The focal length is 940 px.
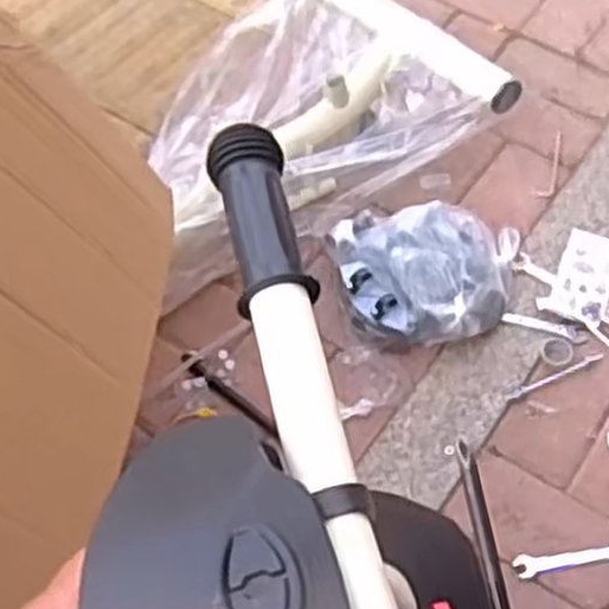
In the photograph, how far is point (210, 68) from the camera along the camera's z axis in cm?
116.4

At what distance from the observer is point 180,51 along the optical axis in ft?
4.517

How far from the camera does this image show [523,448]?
0.999 m

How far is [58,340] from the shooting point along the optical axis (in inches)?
26.25

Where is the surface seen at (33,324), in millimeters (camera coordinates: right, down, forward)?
(-176, 12, 653)

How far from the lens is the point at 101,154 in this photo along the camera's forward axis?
743 mm

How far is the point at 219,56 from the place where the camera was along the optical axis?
1.178 meters

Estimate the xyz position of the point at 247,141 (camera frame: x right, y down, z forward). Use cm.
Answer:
(-2.3, -6.7, 38.9)

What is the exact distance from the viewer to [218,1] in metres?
1.419

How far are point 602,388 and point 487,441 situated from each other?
151mm

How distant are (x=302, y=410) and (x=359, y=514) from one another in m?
0.042

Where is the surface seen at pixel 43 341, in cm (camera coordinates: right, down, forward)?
(-17.1, 2.4, 65.6)

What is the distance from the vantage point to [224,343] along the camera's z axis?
1063 millimetres

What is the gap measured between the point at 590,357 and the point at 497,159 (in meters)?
0.309

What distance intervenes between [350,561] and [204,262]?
2.838ft

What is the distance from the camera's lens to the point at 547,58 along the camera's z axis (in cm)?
132.8
